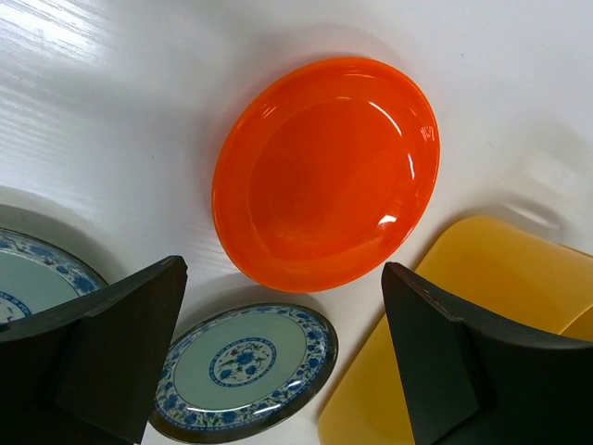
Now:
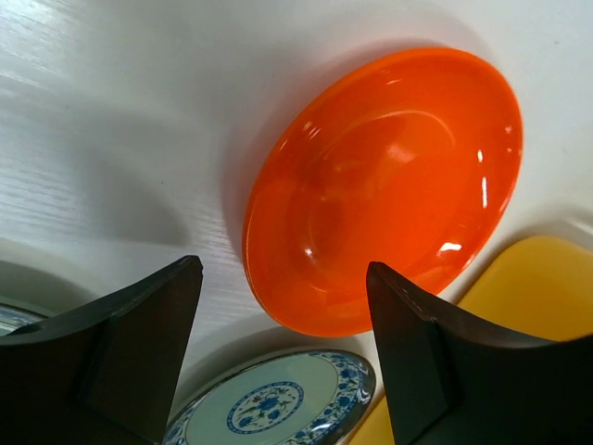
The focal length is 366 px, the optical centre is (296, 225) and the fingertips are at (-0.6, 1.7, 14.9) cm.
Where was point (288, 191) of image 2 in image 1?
[248, 163]
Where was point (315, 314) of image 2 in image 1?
[281, 274]
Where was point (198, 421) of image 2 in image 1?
[184, 367]
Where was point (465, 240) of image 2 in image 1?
[401, 215]
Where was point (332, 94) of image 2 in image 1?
[283, 82]
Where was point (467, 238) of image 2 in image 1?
[403, 213]
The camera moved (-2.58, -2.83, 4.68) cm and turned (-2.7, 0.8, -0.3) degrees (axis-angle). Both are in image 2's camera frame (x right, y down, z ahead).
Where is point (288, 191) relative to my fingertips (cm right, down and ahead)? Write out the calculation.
In image 1: (248, 163)
Lens distortion: small
Corrected for the turn = (248, 163) rotated by (2.7, -0.8, 0.3) degrees = (243, 145)
Disparity in y = 145 - 191 = -46 px
Pixels from centre = 145 - 225 = -80 px
Depth = (focal length × move down - pixels from centre × move ahead) / disparity = (366 × (-2.83) - (-80) × 4.68) / (-46) = (-1035.78 - (-374.4)) / (-46) = -661.38 / (-46) = 14.4 cm
Right of the camera = (x - centre x) × depth / focal length = (288 - 296) × 14.4 / 366 = -0.3 cm
Down from the camera = (y - centre y) × depth / focal length = (191 - 225) × 14.4 / 366 = -1.3 cm
Offset = (right, down, depth) - fingertips = (-0.3, -1.3, 14.4) - (-0.6, 1.7, 14.9) = (0.3, -3.0, -0.5) cm
Between the fingers? no
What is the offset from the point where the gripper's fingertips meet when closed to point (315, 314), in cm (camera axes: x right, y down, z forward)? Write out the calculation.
In image 1: (281, 274)
Lens distortion: small
Corrected for the turn = (281, 274) rotated by (2.7, -0.8, 0.3) degrees = (276, 256)
Disparity in y = 256 - 314 = -58 px
Pixels from centre = 256 - 225 = 31 px
Depth = (focal length × move down - pixels from centre × move ahead) / disparity = (366 × (-2.83) - 31 × 4.68) / (-58) = (-1035.78 - 145.08) / (-58) = -1180.86 / (-58) = 20.4 cm
Right of the camera = (x - centre x) × depth / focal length = (315 - 296) × 20.4 / 366 = 1.1 cm
Down from the camera = (y - centre y) × depth / focal length = (314 - 225) × 20.4 / 366 = 5.0 cm
Offset = (right, down, depth) - fingertips = (1.1, 5.0, 20.4) - (-0.6, 1.7, 14.9) = (1.7, 3.3, 5.5) cm
Between the fingers? no
